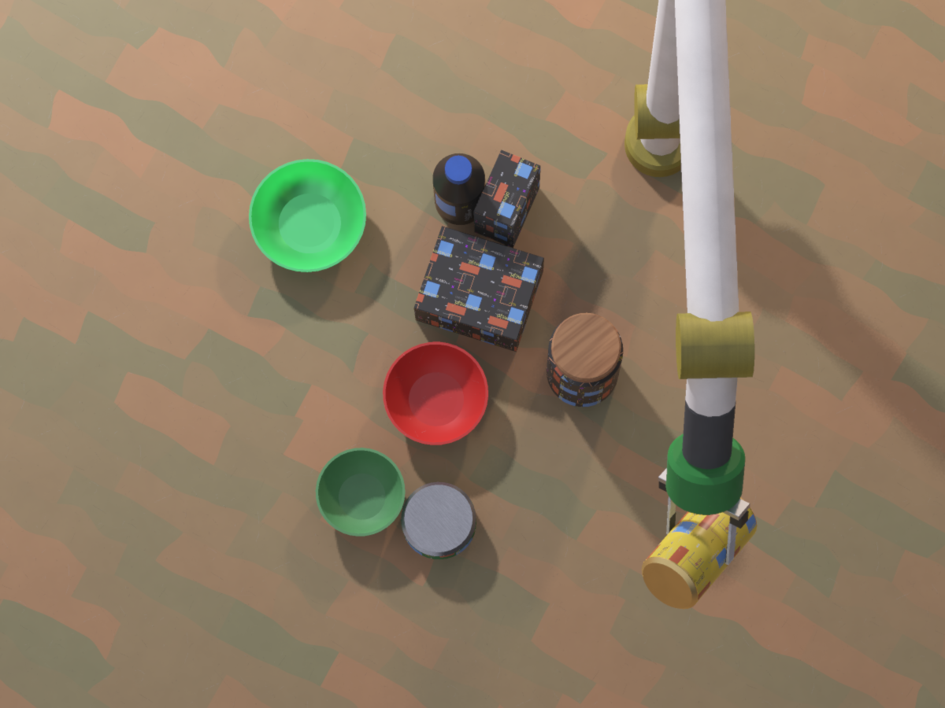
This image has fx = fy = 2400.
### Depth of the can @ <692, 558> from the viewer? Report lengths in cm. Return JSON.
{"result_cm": 237}

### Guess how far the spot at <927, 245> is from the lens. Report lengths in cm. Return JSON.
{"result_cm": 281}

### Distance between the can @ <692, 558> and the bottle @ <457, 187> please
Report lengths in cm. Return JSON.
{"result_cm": 57}

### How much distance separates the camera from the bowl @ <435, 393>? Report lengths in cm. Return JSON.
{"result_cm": 277}

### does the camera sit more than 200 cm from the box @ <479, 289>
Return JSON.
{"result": true}

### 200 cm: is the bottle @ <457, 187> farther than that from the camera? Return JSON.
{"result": true}

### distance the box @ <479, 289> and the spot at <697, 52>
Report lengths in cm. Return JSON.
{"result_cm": 58}

